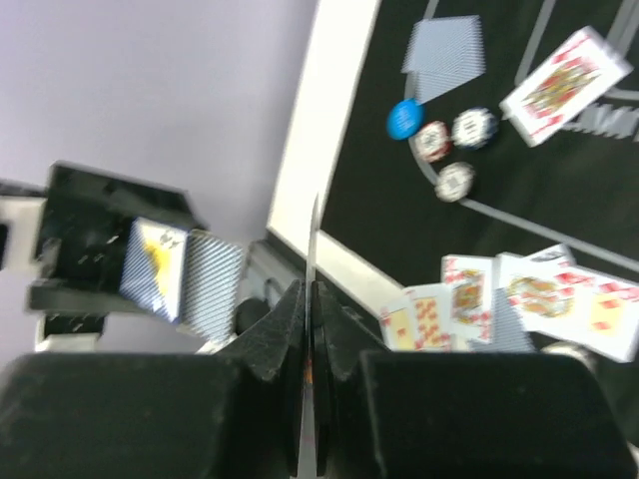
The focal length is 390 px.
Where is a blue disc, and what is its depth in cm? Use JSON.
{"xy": [404, 122], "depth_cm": 50.0}
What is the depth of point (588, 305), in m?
0.33
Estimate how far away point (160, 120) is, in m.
0.67
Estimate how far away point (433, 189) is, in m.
0.47
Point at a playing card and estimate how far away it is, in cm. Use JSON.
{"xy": [584, 67], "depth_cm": 34.0}
